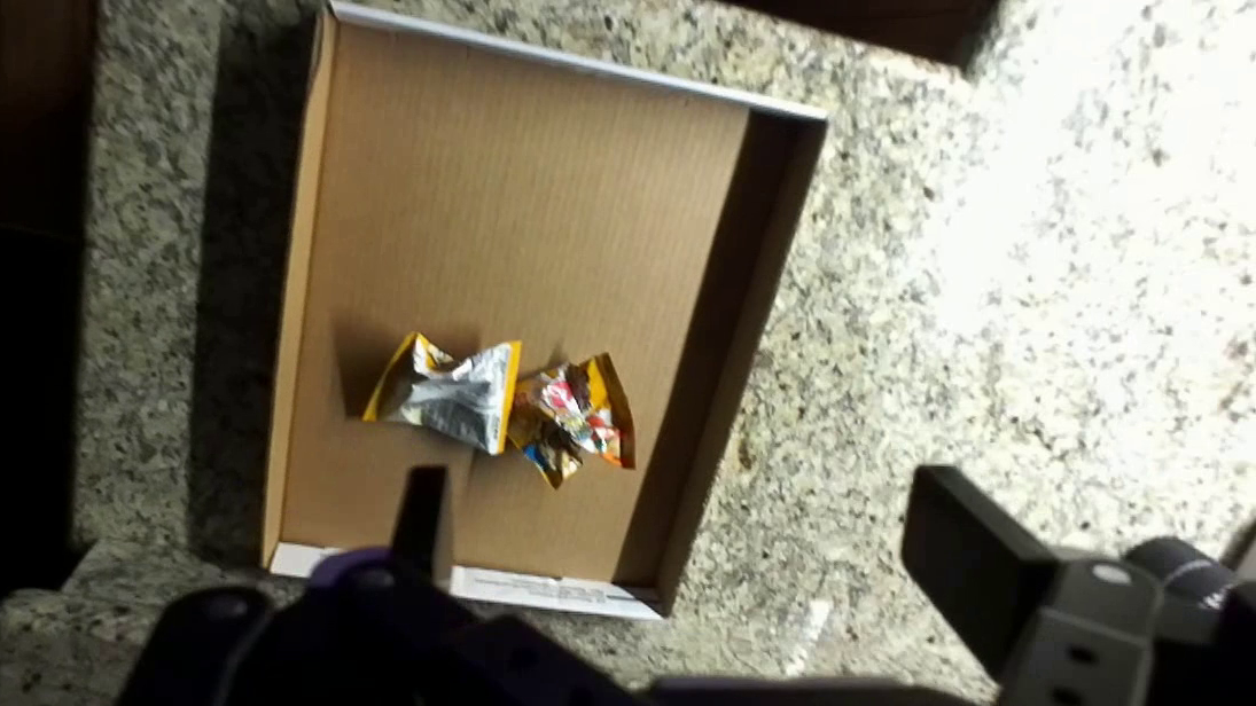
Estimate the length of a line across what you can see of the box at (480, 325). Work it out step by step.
True span ≈ 33.9 cm
Opposite edges: (286, 282), (743, 384)
Span in pixels = √((743 − 286)² + (384 − 282)²) = 468 px
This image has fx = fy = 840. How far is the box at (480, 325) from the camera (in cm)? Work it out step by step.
Distance from the camera = focal length × true span ÷ span in pixels = 840 × 33.9 ÷ 468 = 60.8 cm
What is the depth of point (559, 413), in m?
0.62
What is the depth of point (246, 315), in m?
0.60
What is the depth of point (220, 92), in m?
0.55
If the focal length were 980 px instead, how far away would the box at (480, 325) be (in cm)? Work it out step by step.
Distance from the camera = focal length × true span ÷ span in pixels = 980 × 33.9 ÷ 468 = 71.0 cm
